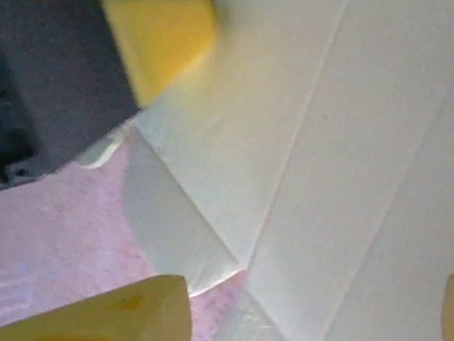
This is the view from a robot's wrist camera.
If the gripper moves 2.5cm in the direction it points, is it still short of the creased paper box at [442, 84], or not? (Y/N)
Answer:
Y.
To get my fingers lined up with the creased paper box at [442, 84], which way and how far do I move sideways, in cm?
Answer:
Right: 3.1cm.
